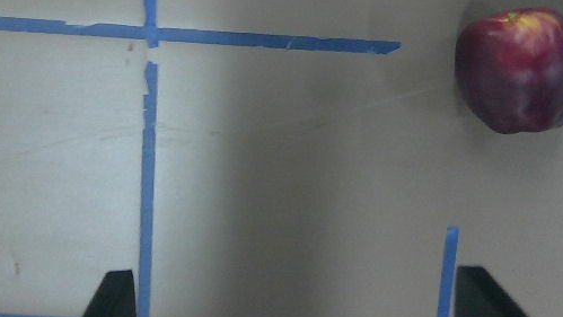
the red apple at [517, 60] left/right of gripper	Right.
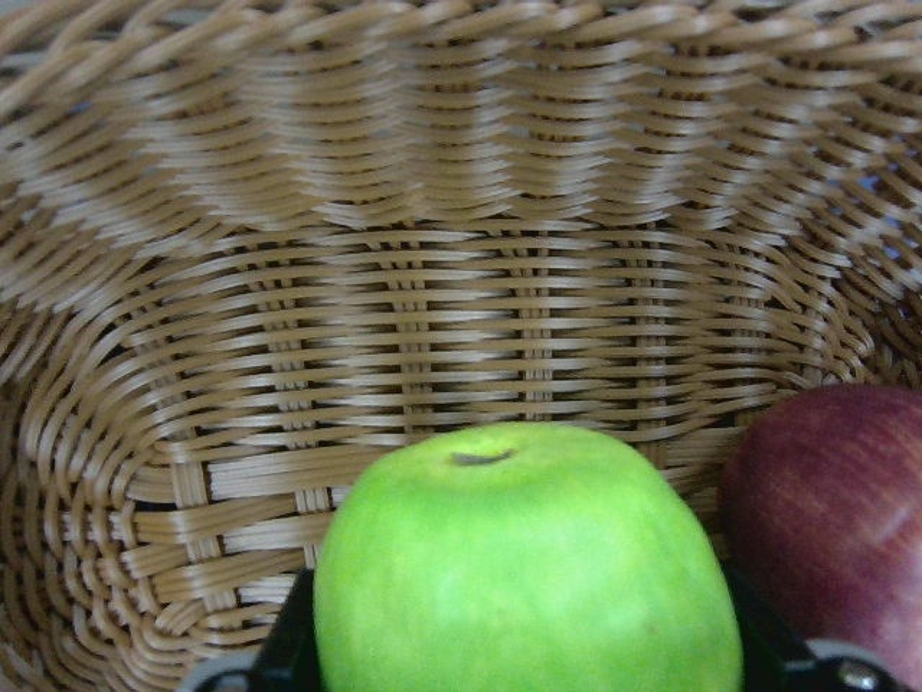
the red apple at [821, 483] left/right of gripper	Right.
